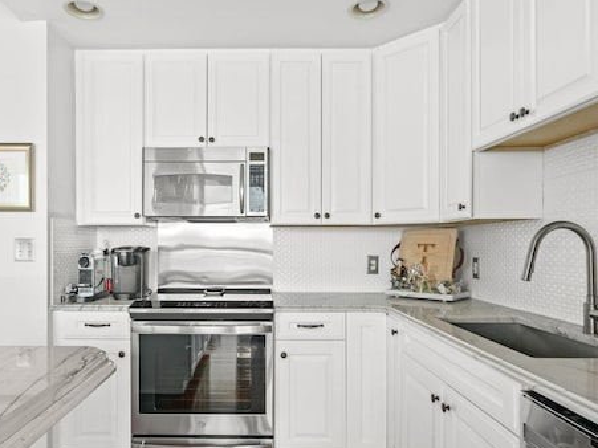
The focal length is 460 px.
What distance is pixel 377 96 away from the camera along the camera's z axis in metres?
2.78

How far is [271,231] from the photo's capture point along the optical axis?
3034 millimetres

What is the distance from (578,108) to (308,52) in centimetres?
171

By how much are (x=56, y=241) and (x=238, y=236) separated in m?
1.11

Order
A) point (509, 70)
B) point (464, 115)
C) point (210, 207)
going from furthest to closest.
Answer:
point (210, 207) > point (464, 115) > point (509, 70)

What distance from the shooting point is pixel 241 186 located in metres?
2.70

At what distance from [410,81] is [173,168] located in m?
1.45

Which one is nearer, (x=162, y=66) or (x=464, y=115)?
(x=464, y=115)

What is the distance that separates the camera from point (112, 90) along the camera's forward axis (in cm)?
269

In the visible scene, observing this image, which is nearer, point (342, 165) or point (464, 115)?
point (464, 115)

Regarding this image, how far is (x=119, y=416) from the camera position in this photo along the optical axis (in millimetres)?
2366

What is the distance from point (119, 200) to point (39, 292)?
696mm

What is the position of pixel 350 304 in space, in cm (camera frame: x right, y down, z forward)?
(27, 44, 251)

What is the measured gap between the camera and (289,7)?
91.0 inches

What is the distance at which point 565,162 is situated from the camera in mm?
2012

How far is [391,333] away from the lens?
2390 millimetres

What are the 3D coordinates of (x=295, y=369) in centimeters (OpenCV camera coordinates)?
(-3, 77, 243)

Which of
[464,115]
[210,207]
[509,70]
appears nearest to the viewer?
[509,70]

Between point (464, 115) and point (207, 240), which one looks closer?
point (464, 115)

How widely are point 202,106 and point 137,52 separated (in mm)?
521

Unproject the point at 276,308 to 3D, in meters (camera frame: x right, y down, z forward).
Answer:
(-0.13, 0.45, 2.43)

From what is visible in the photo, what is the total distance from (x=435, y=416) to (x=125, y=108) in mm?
2326

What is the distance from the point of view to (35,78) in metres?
2.34
